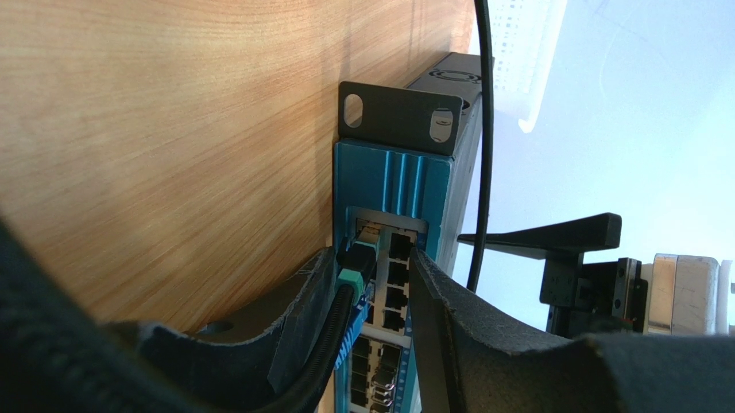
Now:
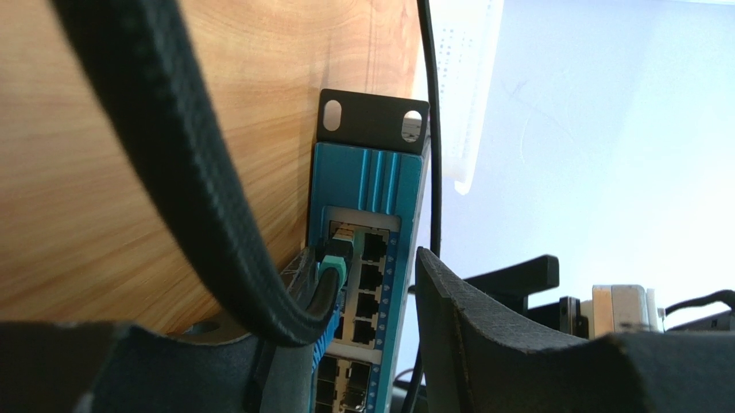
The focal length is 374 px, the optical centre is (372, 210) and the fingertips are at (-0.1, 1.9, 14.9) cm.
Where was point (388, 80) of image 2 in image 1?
[442, 14]
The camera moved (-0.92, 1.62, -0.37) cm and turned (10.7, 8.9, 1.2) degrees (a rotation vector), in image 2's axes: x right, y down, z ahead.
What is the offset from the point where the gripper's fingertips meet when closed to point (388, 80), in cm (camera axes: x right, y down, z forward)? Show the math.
Match in image 1: (442, 14)
Lens distortion: small
Corrected for the turn = (442, 14) rotated by (-10.7, -8.9, -1.2) degrees = (377, 98)
Shift in y = 98 − 80 = 18 px
Pixels from centre = 98 − 210 = -112 px
Depth = (focal length × move down − pixels from centre × move ahead) ÷ shift = (374 × 1.62 − (-112) × (-0.37)) ÷ 18 = (605.88 − 41.44) ÷ 18 = 564.44 ÷ 18 = 31.4 cm
Right of the camera = (x − centre x) × depth ÷ focal length = (388 − 372) × 31.4 ÷ 374 = 1.3 cm
Down from the camera = (y − centre y) × depth ÷ focal length = (80 − 210) × 31.4 ÷ 374 = -10.9 cm
From the fingertips = (right, down, depth) − fingertips = (1.3, -10.9, 31.4) − (-0.1, 1.9, 14.9) = (1.4, -12.8, 16.5) cm
Would the fingertips close on that exact spot? no
